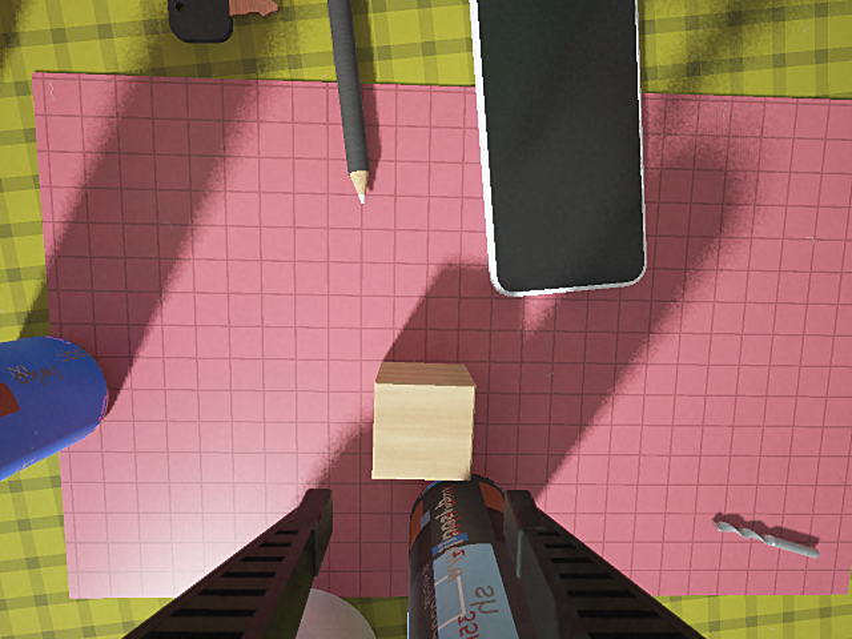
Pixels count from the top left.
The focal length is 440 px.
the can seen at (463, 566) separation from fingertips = 4.8 cm
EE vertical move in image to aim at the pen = up
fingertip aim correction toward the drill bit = right: 18.0 cm / down: 7.6 cm
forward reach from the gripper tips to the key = 9.9 cm
